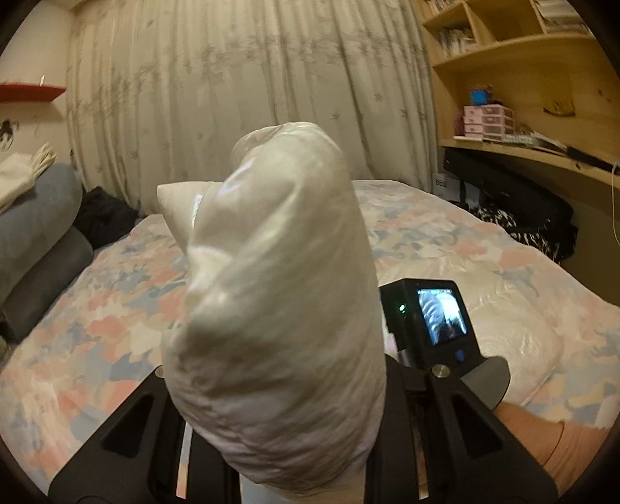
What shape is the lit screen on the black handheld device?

Roughly rectangular

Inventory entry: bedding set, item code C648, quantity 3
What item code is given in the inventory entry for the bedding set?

C648

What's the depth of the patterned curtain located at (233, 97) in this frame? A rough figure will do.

About 131 centimeters from the camera.

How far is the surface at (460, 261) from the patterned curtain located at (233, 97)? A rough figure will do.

Looks like 155 centimeters.

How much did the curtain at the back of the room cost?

I can't tell the curtain's price from the photo.

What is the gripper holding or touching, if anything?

It appears to be holding a shiny white piece of padded fabric, like a pillow or cushion.

